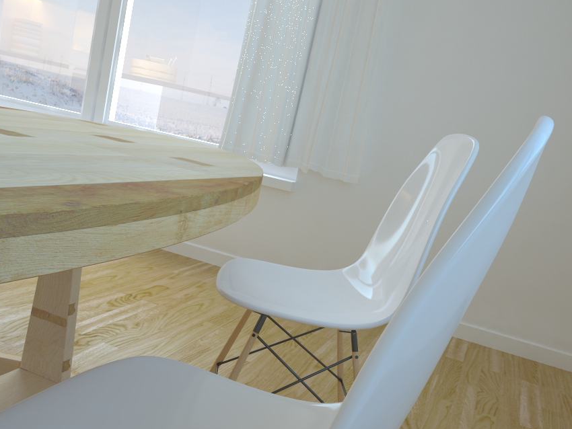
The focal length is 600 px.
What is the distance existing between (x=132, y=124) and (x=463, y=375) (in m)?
2.30

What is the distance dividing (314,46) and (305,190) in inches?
28.3

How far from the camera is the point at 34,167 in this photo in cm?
80

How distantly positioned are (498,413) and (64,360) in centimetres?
144

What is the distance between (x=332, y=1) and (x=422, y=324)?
2685 mm

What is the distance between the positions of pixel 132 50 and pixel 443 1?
1.80m

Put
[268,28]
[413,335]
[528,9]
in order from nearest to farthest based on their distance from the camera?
[413,335] < [528,9] < [268,28]

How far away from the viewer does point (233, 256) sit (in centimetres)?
323

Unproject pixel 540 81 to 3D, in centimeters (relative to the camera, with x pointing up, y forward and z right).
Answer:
(59, 261, 114)

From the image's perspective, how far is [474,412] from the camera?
80.5 inches

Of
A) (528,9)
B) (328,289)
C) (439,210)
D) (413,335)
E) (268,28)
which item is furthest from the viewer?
(268,28)

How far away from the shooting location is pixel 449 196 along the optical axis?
3.98 feet

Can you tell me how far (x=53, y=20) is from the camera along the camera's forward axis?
12.0 feet

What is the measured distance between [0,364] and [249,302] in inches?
33.0

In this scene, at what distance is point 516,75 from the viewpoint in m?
2.64

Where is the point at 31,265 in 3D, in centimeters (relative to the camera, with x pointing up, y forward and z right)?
(-5, 58, -24)

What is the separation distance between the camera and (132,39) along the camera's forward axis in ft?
11.4

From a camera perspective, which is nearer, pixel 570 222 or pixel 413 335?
pixel 413 335

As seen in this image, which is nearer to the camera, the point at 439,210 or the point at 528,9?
the point at 439,210

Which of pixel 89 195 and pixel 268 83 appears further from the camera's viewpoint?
pixel 268 83

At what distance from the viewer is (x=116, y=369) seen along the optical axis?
835 mm

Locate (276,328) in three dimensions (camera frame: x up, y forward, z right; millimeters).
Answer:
(-471, 2486, -40)

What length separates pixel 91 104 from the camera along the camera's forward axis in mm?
3569
